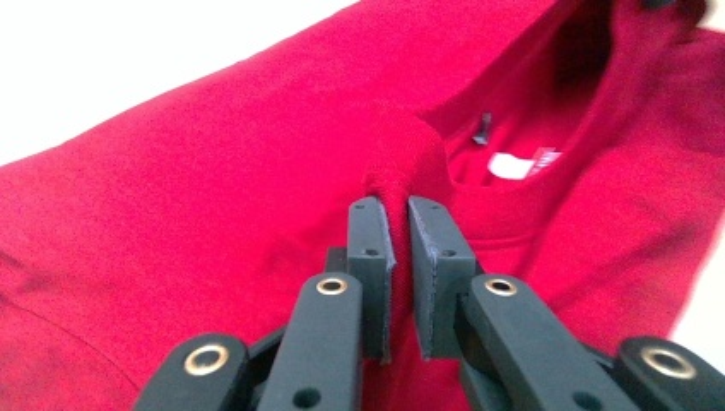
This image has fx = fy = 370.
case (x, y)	case not found
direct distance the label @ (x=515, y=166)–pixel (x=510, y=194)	3.1 centimetres
